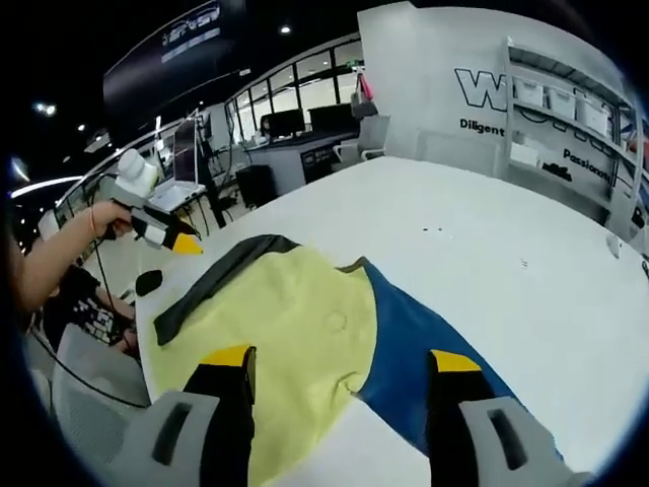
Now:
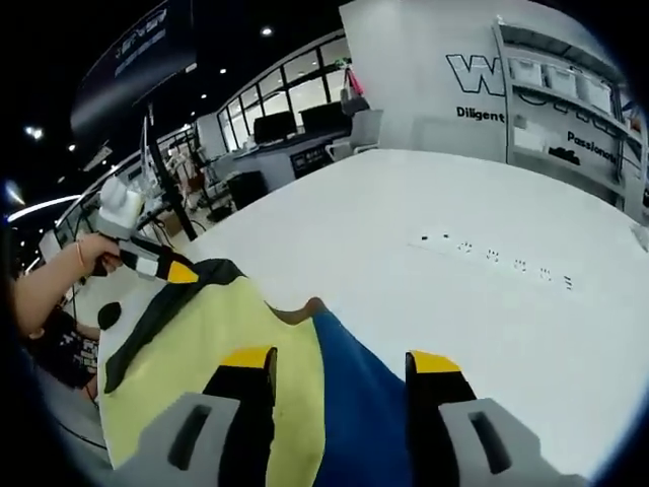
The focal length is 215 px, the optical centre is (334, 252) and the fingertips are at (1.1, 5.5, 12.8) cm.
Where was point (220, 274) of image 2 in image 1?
[278, 245]
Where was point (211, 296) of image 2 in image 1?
[271, 262]
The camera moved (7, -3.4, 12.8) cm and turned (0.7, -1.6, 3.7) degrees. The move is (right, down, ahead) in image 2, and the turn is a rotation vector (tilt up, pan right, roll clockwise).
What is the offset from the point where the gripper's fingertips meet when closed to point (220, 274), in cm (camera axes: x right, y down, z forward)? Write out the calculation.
In image 1: (278, 245)
Lens distortion: too large to triangulate
Depth by eye ≈ 29.3 cm
Right of the camera ≈ -17.3 cm
Down from the camera ≈ 3.3 cm
From the fingertips = (right, down, depth) - fingertips = (-17.3, 3.3, 29.3) - (1.1, 5.5, 12.8) = (-18.4, -2.2, 16.5) cm
Would the fingertips close on that exact spot? no
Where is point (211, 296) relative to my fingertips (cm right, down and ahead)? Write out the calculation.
In image 1: (271, 262)
Lens distortion: too large to triangulate
Depth by eye ≈ 26.5 cm
Right of the camera ≈ -17.5 cm
Down from the camera ≈ 6.3 cm
From the fingertips = (right, down, depth) - fingertips = (-17.5, 6.3, 26.5) - (1.1, 5.5, 12.8) = (-18.6, 0.8, 13.7) cm
Would the fingertips close on that exact spot? no
